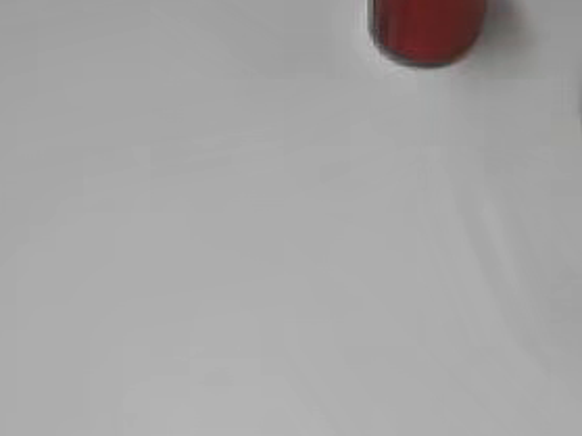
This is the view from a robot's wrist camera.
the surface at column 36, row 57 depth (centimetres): 51
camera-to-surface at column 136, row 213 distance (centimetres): 47
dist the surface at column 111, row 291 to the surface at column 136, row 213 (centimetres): 4
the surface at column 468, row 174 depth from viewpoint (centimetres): 47
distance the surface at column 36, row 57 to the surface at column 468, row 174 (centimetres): 22
